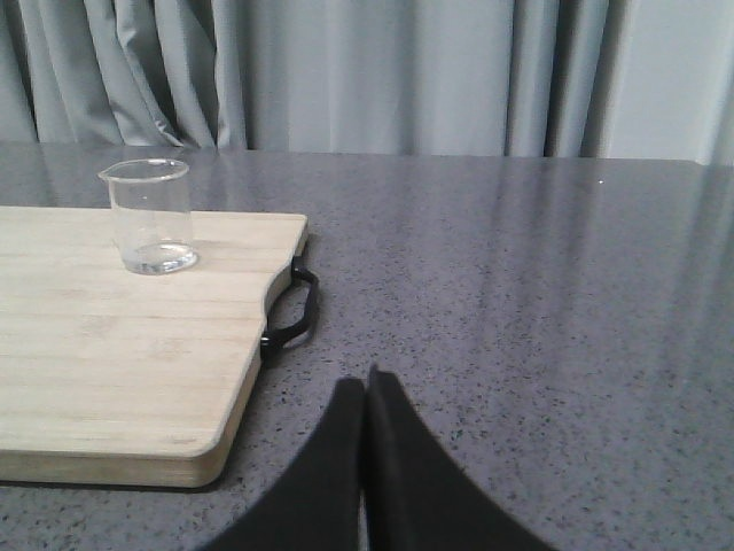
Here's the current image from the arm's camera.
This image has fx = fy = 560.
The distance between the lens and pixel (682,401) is 27 cm.
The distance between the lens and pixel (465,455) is 23 cm.
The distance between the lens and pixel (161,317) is 30 cm.
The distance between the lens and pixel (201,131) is 75 cm.
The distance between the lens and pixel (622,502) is 21 cm.
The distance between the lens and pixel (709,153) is 72 cm.
